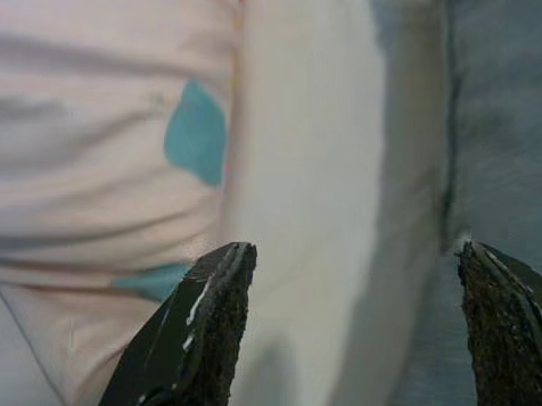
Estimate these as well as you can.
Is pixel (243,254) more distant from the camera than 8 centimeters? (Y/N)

Y.

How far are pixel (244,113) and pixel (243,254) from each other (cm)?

Roughly 19.4 centimeters.

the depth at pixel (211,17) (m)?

Roughly 0.247 meters.

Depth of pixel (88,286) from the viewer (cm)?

Roughly 21.1 centimeters.

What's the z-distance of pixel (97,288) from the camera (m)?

Roughly 0.213 meters.

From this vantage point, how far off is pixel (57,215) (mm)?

Roughly 194 millimeters.

